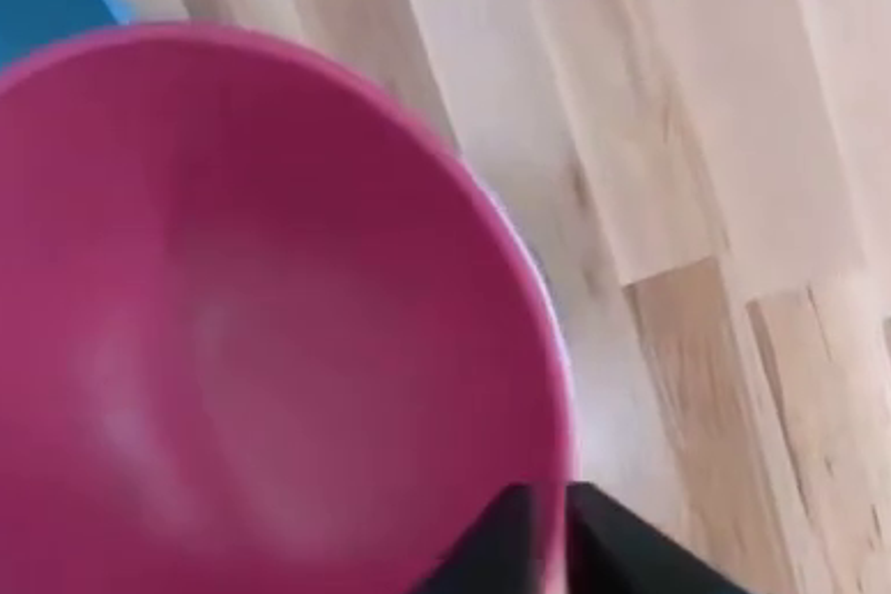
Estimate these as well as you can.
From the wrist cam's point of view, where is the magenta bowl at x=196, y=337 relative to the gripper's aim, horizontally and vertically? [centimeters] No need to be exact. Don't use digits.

Seven centimetres left; one centimetre up.

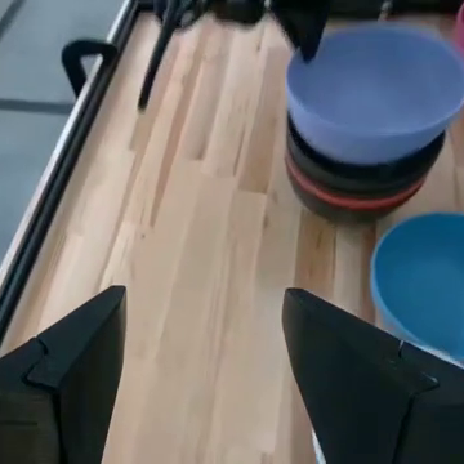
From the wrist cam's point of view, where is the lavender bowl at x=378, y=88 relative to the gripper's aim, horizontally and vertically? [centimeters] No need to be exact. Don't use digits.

Eighteen centimetres right; five centimetres up.

